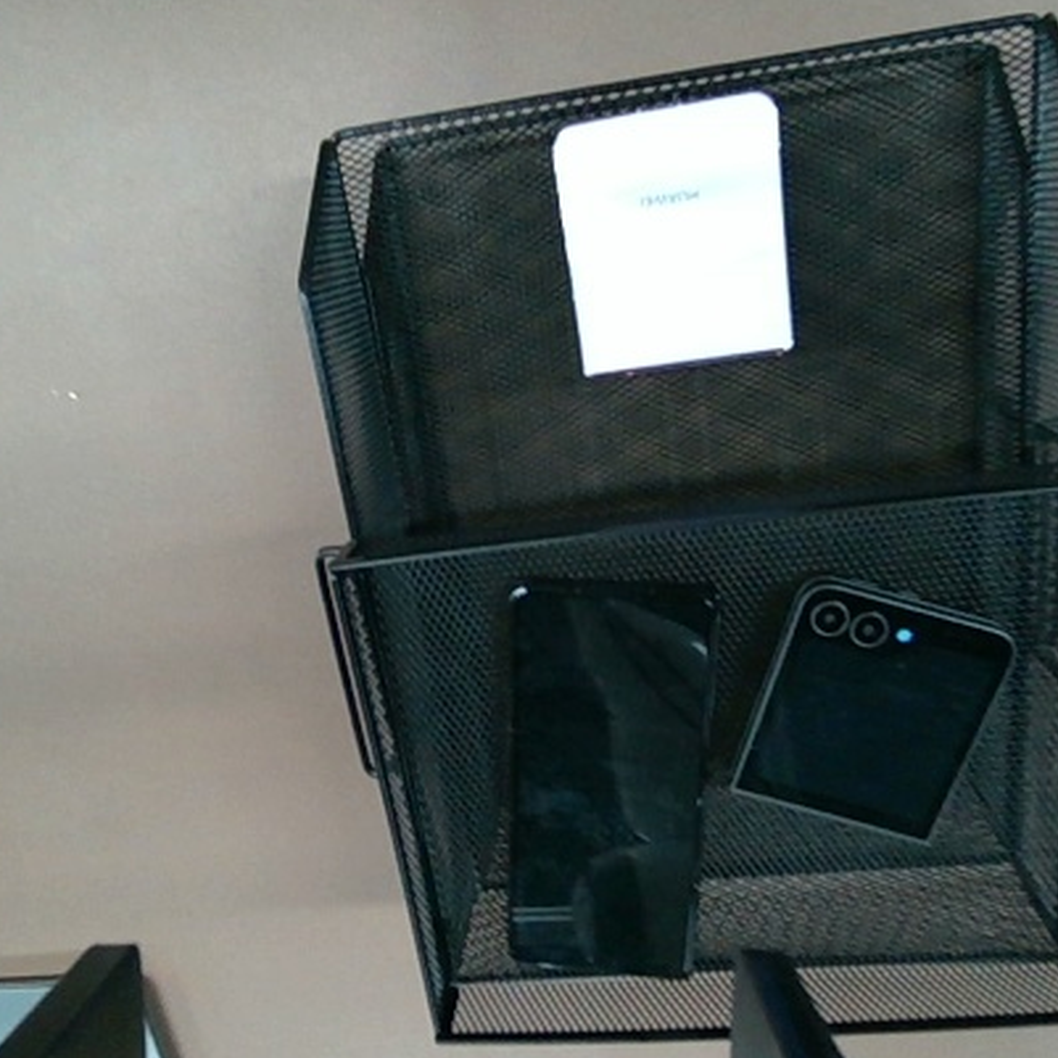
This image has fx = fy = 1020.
Which would survive longer if the image were gradually cropped from the right: the long slim black phone seen at [605, 774] or the small squarish black phone seen at [871, 713]?
=> the long slim black phone
To avoid crossing, the arm entering from the image's left edge should take which object, the small squarish black phone seen at [871, 713] or the pale lavender-white phone seen at [674, 230]?
=> the pale lavender-white phone
A horizontal line sweeps down the photo from the top edge. Which of the pale lavender-white phone seen at [674, 230] or the long slim black phone seen at [605, 774] does it touch first?
=> the pale lavender-white phone
